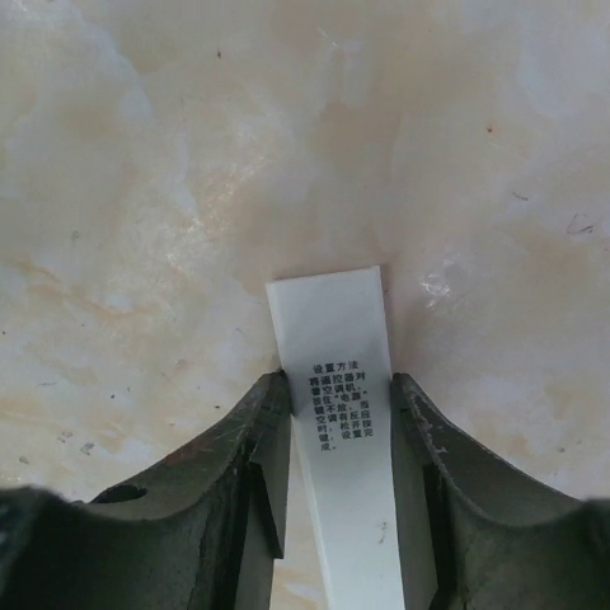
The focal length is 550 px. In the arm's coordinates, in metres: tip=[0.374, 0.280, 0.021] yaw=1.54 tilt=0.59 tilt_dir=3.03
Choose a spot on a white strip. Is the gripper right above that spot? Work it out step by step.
White strip: pixel (328, 318)
Going straight down, the gripper lands at: (338, 384)
Gap right in the image ≈ -0.003 m
Gap up in the image ≈ 0.019 m
Image right, in the arm's axes = (cos(yaw), sin(yaw)) = (cos(1.54), sin(1.54)) = (0.031, 1.000)
Image up, in the arm's axes = (-sin(yaw), cos(yaw)) = (-1.000, 0.031)
Move = gap right × image right + gap up × image up = -0.003 × (0.031, 1.000) + 0.019 × (-1.000, 0.031) = (-0.019, -0.002) m
Target = tip + move = (0.374, 0.280) + (-0.019, -0.002) = (0.355, 0.278) m
Length of the move = √((-0.019)² + (-0.002)²) = 0.019 m
Lined up (within 0.02 m)? 0.019 < 0.02, so yes
